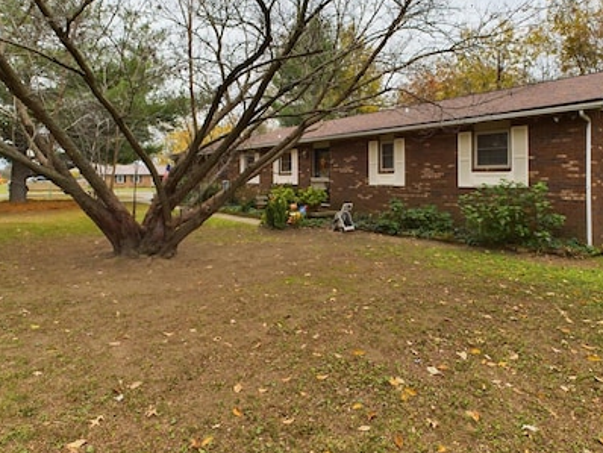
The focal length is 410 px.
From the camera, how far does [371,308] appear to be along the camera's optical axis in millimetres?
4663

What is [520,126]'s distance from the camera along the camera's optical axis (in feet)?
28.8

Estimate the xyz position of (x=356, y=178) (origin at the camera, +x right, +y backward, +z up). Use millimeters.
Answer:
(1717, -12600, 1535)

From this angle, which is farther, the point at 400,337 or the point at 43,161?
the point at 43,161

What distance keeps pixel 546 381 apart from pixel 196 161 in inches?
241

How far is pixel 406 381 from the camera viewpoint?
123 inches

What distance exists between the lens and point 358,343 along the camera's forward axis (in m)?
3.78

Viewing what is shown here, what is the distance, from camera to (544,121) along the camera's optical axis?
332 inches

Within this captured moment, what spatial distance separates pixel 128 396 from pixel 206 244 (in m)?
5.94

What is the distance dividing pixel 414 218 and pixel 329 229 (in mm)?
2352

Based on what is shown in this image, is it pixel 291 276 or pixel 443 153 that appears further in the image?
pixel 443 153

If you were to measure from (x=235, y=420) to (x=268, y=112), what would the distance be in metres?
5.97

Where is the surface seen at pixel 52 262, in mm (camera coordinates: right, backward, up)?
(-4231, -7159, -589)

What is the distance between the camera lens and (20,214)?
636 inches

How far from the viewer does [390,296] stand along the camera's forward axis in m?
5.09

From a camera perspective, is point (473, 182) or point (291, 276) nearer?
point (291, 276)

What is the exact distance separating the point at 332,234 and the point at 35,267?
6378 mm

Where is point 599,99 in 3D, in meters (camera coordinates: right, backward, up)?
(5.58, -7.45, 2.40)

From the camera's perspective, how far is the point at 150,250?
7.21 meters

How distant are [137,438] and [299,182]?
516 inches

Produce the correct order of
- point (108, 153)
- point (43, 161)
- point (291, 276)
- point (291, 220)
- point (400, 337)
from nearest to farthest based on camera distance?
point (400, 337)
point (291, 276)
point (43, 161)
point (291, 220)
point (108, 153)

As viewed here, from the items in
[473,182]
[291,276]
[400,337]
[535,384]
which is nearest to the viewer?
[535,384]

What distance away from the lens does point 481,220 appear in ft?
26.5
